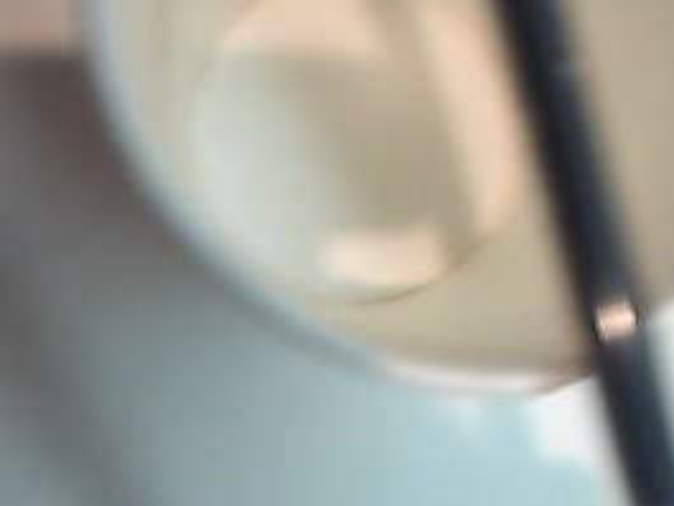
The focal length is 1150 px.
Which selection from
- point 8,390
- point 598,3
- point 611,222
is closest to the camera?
point 611,222

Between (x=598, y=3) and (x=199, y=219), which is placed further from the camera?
(x=598, y=3)

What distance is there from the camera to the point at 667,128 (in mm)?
132

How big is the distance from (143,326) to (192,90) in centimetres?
3.8

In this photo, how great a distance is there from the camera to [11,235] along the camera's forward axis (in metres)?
0.186

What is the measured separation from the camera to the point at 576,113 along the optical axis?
0.338 ft

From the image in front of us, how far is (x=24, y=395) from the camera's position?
0.605 ft

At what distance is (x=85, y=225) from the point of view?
18.7cm

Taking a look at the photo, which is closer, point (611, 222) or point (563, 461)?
point (611, 222)

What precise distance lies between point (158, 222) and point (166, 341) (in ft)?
0.062

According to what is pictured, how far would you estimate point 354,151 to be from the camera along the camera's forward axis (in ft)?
0.618

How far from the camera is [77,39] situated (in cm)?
18.9

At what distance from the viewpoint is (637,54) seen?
0.472ft

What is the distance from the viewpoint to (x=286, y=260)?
186 millimetres

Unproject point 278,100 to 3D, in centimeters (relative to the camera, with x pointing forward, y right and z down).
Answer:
(18.7, -0.9, -2.4)

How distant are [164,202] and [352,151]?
0.086 m

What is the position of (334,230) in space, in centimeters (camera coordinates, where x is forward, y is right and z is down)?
(18.7, 0.0, -0.4)

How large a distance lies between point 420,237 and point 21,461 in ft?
0.231

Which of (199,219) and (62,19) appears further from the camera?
(62,19)

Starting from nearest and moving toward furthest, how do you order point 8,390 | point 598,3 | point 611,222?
1. point 611,222
2. point 598,3
3. point 8,390

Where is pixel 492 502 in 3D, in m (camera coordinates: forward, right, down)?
(0.192, 0.026, 0.042)

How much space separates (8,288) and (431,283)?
2.53 inches

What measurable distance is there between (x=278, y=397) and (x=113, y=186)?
4.2 cm
